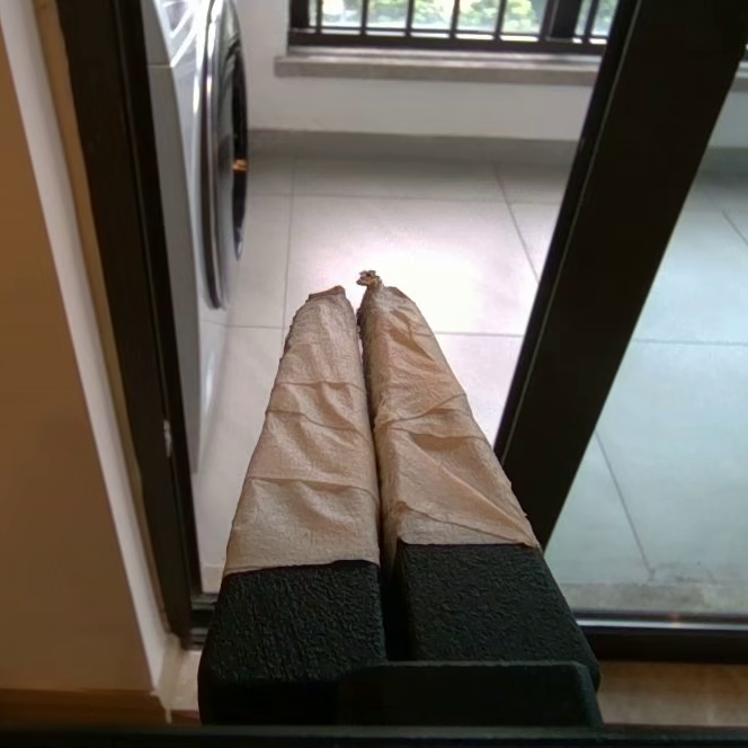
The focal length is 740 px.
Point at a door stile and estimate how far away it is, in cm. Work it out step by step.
Pixel: (617, 242)
Edges: (562, 200), (668, 242)
Apparent size = √((668 − 562)² + (242 − 200)²) = 114 px
True size ≈ 8.7 cm
Depth = focal length × true size ÷ apparent size = 740 × 8.7 ÷ 114 = 56.5 cm
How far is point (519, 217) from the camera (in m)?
2.026
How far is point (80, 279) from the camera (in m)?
0.611
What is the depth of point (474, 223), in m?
2.010
